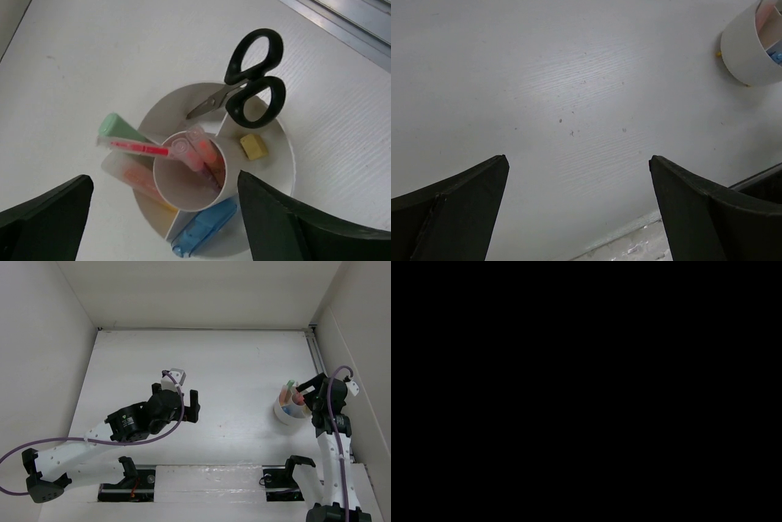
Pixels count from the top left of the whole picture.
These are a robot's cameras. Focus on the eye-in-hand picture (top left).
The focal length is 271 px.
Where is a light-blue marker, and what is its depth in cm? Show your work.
Position in the image: (205, 228)
Edge pixels: (196, 215), (215, 234)
Span in the image = √((215 − 196)² + (234 − 215)²) = 27 px
Real span ≈ 2.2 cm
Distance from the camera = focal length × real span ÷ span in the image = 271 × 2.2 ÷ 27 = 22.1 cm
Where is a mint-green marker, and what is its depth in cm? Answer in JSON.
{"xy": [118, 127], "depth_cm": 22.2}
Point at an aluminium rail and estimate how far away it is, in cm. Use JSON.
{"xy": [336, 6], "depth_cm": 28.1}
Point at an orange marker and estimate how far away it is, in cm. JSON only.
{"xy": [135, 178], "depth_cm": 24.5}
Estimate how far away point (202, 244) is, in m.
0.229
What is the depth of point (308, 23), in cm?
27.5
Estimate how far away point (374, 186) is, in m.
0.246
